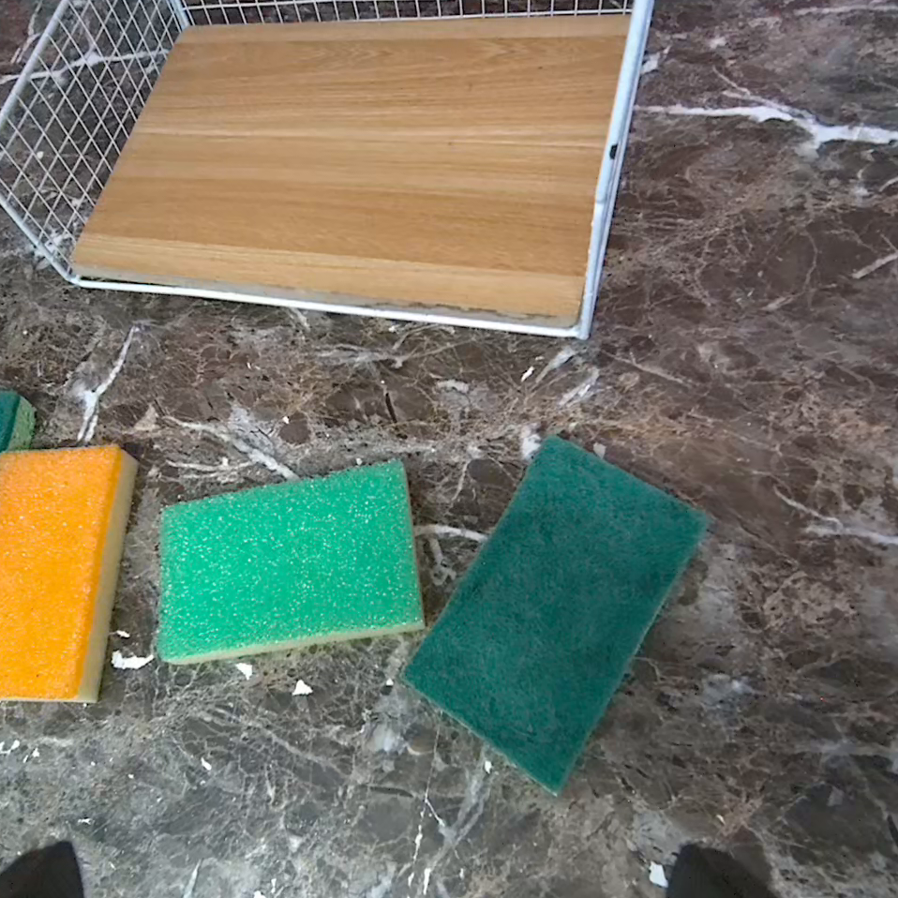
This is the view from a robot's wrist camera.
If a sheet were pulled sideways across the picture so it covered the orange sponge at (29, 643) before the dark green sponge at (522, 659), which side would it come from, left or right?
Left.
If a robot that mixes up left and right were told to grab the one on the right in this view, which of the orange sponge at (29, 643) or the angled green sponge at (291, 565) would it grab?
The orange sponge.
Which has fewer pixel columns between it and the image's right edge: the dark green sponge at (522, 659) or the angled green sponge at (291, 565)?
The dark green sponge.
